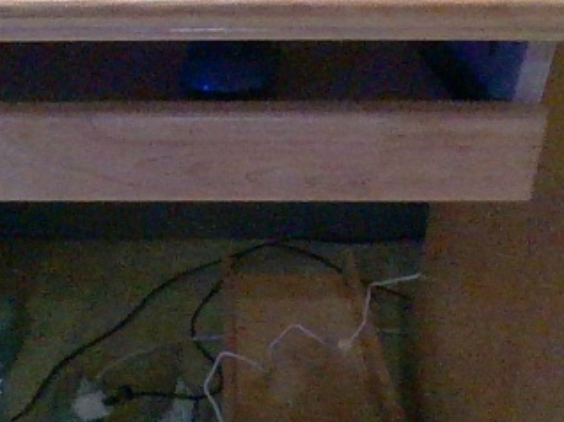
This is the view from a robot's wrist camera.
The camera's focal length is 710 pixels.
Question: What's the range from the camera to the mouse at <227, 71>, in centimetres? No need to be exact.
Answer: 36 centimetres

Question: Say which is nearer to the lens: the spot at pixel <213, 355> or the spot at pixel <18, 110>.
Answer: The spot at pixel <18, 110>

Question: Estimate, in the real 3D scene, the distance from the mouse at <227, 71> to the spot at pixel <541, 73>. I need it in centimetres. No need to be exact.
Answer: 15 centimetres

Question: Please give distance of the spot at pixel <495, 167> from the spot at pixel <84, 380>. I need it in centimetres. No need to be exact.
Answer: 92 centimetres

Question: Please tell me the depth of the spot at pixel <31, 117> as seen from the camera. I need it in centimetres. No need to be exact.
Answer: 34 centimetres

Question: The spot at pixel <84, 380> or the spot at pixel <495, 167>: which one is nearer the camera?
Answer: The spot at pixel <495, 167>

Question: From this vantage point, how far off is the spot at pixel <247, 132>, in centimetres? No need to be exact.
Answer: 35 centimetres

